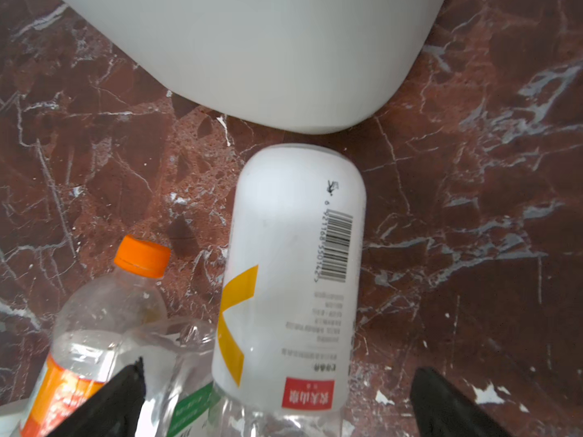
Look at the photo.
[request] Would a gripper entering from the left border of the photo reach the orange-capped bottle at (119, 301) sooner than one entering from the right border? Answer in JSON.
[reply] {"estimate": "yes"}
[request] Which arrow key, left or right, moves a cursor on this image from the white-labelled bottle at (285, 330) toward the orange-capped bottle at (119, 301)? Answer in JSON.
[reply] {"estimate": "left"}
